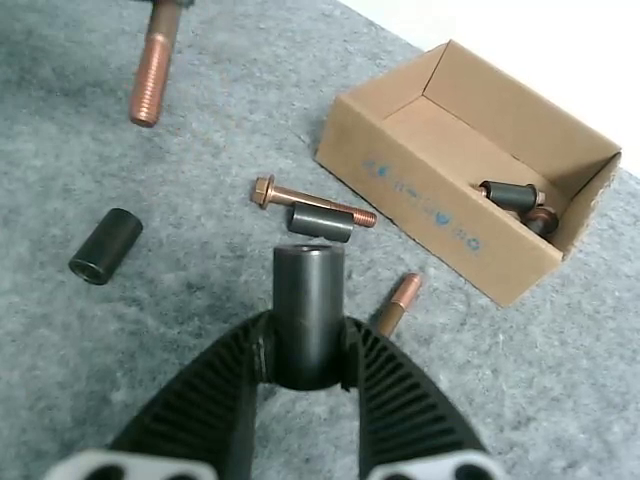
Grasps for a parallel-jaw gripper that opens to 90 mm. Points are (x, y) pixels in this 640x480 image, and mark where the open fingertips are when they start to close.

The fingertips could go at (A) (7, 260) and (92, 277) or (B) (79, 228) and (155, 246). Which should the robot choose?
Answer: B

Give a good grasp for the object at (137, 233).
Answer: [[69, 235], [150, 262]]

